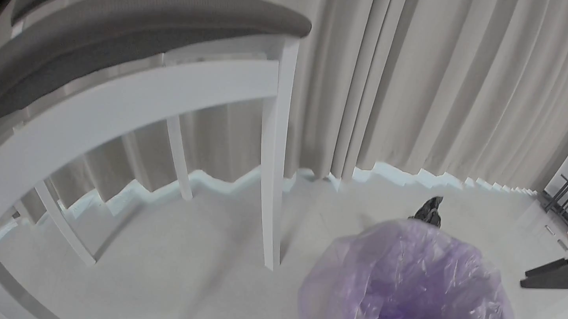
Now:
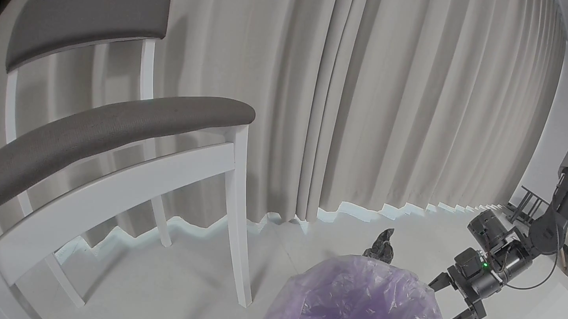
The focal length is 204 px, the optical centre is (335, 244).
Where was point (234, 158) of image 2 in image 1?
[277, 82]
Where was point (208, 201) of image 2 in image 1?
[236, 153]
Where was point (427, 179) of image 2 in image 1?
[471, 150]
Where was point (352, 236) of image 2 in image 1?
[387, 200]
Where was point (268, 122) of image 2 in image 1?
[309, 64]
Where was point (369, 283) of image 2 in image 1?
[427, 255]
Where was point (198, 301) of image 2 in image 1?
[219, 261]
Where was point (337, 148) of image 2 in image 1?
[382, 102]
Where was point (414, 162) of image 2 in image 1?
[461, 129]
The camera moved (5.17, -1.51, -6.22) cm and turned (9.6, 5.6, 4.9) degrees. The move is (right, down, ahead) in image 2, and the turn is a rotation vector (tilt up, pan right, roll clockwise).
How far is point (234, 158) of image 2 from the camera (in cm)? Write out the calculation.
Same point in image 1: (277, 82)
Lens distortion: too large to triangulate
Depth by eye ~ 26.8 cm
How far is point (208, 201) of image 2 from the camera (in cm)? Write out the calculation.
Same point in image 1: (236, 153)
Lens distortion: too large to triangulate
Depth by eye ~ 61.1 cm
